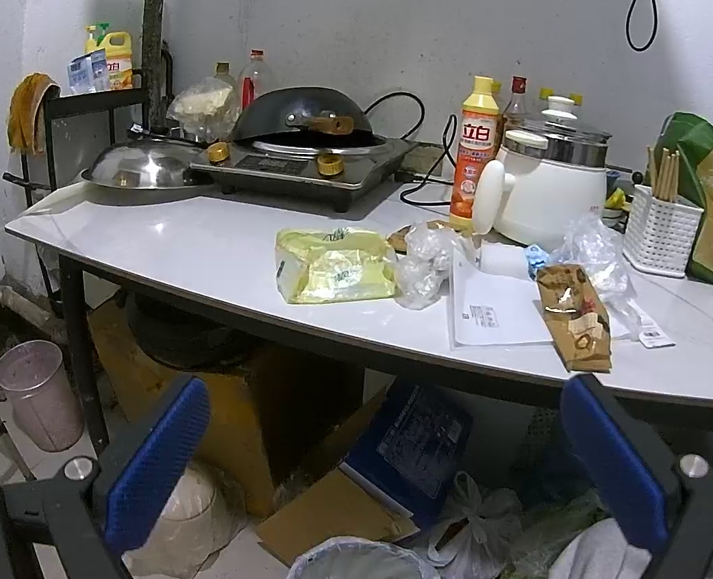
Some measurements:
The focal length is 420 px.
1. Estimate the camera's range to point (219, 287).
approx. 441 mm
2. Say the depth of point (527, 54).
approx. 777 mm
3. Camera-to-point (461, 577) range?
approx. 579 mm
